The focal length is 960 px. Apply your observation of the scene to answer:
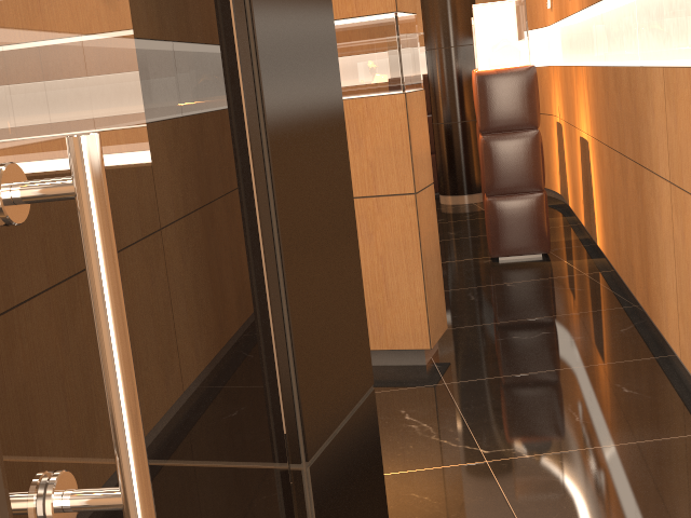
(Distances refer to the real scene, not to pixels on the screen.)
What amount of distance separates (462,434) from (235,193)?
2954mm

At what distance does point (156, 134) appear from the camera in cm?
105

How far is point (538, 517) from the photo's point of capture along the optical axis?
10.9ft

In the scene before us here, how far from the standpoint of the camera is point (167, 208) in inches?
42.3

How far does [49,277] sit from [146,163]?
0.27 metres

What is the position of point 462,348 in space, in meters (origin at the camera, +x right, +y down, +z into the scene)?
(0.65, 0.50, 5.38)

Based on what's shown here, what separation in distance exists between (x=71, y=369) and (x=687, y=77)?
11.3 ft

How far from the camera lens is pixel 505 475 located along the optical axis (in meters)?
3.68

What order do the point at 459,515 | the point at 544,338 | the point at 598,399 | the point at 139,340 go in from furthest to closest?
the point at 544,338 > the point at 598,399 > the point at 459,515 > the point at 139,340

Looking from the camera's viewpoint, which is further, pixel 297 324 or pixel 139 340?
pixel 297 324

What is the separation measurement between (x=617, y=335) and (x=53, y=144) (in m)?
4.86

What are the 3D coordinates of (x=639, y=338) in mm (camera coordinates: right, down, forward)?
(1586, 426, 5196)

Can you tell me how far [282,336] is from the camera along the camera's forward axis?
1.55 meters

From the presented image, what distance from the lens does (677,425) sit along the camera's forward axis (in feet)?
13.0

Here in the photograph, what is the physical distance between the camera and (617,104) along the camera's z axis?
5639 mm

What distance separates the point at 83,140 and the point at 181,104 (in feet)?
1.59

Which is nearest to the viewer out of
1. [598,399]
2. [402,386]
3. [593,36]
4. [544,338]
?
[598,399]

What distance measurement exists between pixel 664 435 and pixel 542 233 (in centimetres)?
369

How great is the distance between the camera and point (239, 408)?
1.30 meters

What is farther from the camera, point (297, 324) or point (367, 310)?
point (367, 310)

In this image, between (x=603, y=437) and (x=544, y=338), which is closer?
(x=603, y=437)

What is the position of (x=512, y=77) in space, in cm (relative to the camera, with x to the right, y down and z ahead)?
(127, -138, 725)

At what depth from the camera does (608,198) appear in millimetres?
6411
